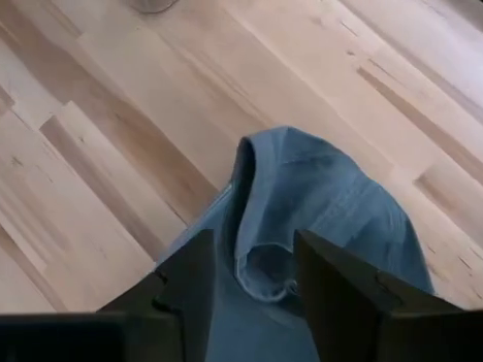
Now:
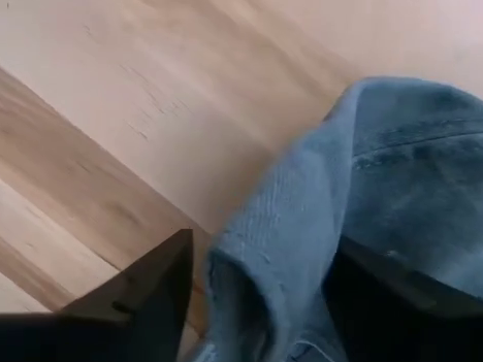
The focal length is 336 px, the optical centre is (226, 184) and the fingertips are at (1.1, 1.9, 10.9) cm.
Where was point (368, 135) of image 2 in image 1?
[291, 152]
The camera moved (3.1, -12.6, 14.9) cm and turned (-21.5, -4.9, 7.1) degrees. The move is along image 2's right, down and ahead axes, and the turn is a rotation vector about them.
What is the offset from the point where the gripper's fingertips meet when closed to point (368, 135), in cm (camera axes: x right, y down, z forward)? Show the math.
Same point in image 1: (291, 152)
Lens distortion: small
Without the rotation = (291, 152) rotated by (21.5, 4.9, -7.1) degrees = (318, 0)
Disparity in y = 0 - 135 = -135 px
Pixels from centre = 0 - 184 = -184 px
Depth = (focal length × move down - pixels from centre × move ahead) / disparity = (336 × (-12.6) - (-184) × 14.9) / (-135) = (-4233.6 - (-2741.6)) / (-135) = -1492 / (-135) = 11.1 cm
Right of the camera = (x - centre x) × depth / focal length = (368 - 226) × 11.1 / 336 = 4.7 cm
Down from the camera = (y - centre y) × depth / focal length = (135 - 184) × 11.1 / 336 = -1.6 cm
From the fingertips = (right, down, depth) - fingertips = (4.7, -1.6, 11.1) - (1.1, 1.9, 10.9) = (3.6, -3.5, 0.2) cm
Between the fingers? no
